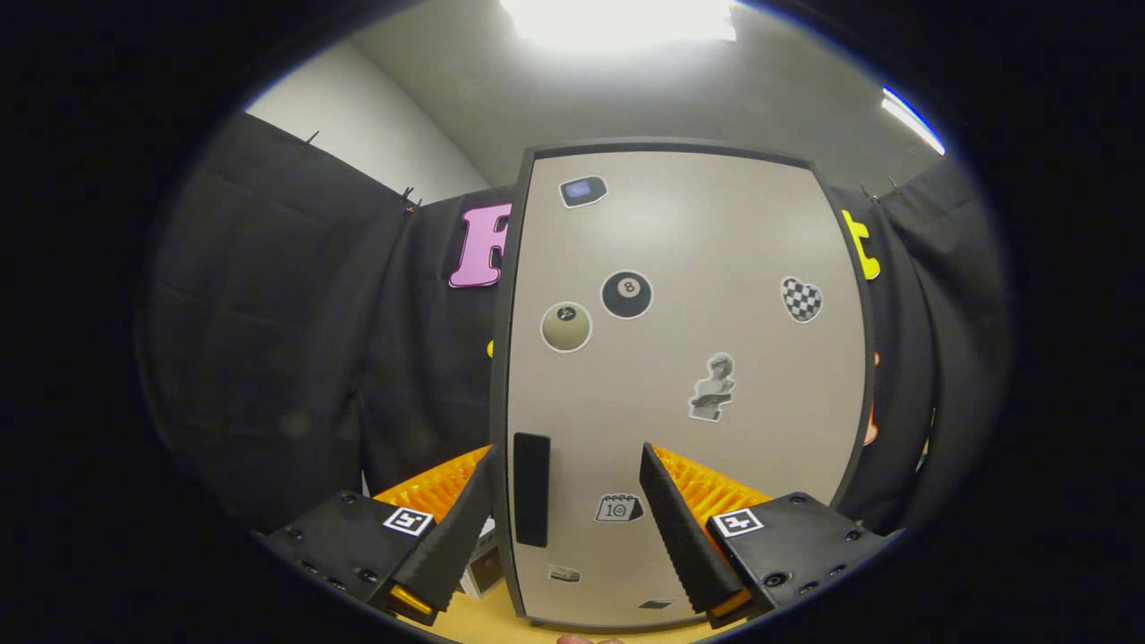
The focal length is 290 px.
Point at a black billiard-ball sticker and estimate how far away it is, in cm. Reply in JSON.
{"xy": [626, 292], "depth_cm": 25.4}
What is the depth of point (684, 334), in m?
0.239
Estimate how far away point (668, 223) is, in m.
0.257
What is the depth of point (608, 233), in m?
0.267
